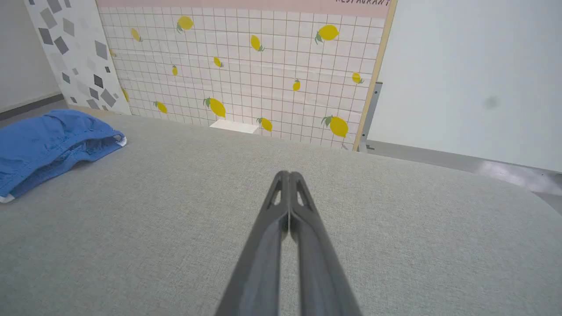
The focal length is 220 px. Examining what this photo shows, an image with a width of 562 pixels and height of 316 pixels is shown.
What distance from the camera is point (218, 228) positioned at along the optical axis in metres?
0.271

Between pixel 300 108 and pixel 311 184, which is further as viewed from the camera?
pixel 300 108

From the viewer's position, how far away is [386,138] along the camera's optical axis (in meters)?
1.088

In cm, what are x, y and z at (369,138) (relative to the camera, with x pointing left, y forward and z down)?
(-45.1, 111.2, -9.3)

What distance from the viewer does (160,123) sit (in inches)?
21.01

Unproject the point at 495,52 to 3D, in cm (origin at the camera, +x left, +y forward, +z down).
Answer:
(-82.4, 79.7, -40.5)

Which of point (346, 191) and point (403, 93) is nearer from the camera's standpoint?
point (346, 191)

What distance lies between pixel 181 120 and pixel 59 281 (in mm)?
1038

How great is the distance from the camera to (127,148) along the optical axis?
0.416 metres

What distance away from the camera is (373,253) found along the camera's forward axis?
0.831 feet

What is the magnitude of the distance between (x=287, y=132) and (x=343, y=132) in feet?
0.819

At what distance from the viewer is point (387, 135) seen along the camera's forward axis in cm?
108.0

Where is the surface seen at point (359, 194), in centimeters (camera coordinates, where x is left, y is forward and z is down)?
(-12.1, 33.7, 5.8)

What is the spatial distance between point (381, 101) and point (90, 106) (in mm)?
1648

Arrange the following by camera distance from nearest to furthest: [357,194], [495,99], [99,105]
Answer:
[357,194] < [495,99] < [99,105]

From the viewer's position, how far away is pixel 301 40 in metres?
0.804

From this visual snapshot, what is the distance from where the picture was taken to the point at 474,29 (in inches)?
30.78

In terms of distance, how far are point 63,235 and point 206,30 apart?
0.869 m

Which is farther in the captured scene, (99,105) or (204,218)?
(99,105)

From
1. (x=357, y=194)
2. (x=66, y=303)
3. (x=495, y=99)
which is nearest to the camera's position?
(x=66, y=303)

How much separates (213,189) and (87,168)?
232 millimetres

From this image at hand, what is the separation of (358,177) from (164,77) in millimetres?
1049

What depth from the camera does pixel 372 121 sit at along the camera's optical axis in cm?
106.2
